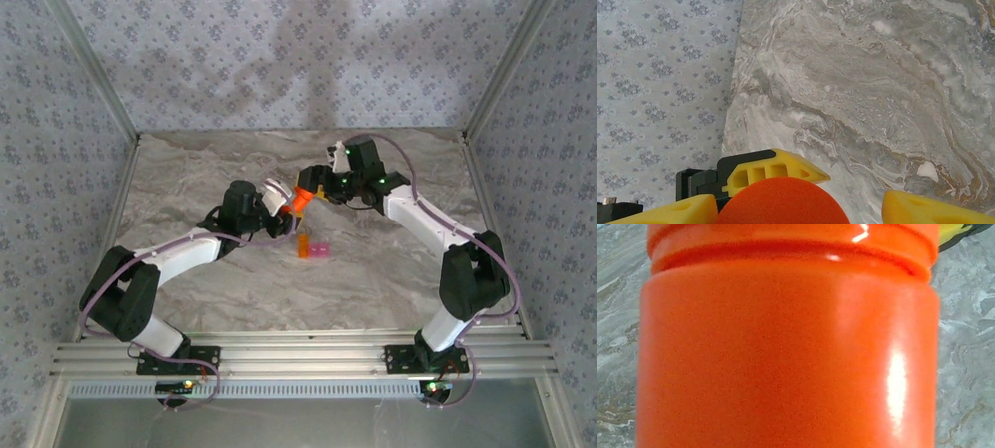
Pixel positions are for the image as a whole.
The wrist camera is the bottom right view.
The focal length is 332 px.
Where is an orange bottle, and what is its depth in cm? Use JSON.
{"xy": [785, 417], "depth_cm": 4.7}
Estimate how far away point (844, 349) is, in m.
0.047
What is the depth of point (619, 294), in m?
0.375
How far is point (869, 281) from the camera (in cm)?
4.7
